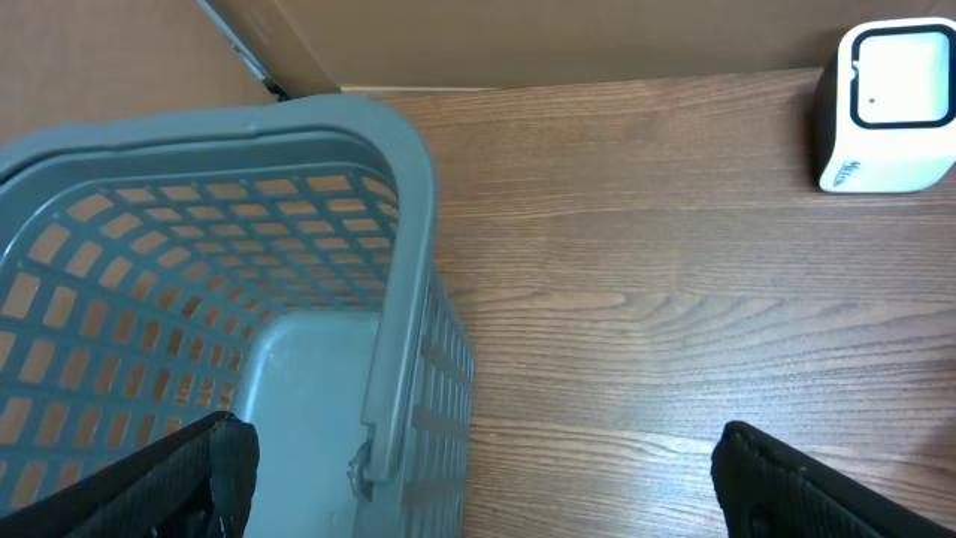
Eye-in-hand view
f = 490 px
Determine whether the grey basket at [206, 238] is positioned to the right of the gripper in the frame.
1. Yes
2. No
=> 2
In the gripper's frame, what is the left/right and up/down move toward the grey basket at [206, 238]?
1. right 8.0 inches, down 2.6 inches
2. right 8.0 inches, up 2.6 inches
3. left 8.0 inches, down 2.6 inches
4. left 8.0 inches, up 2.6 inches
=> 3
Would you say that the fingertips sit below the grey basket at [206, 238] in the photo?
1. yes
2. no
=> 1
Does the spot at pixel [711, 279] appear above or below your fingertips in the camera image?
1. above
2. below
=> 1
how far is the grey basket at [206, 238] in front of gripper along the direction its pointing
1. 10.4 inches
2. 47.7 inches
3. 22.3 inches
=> 1
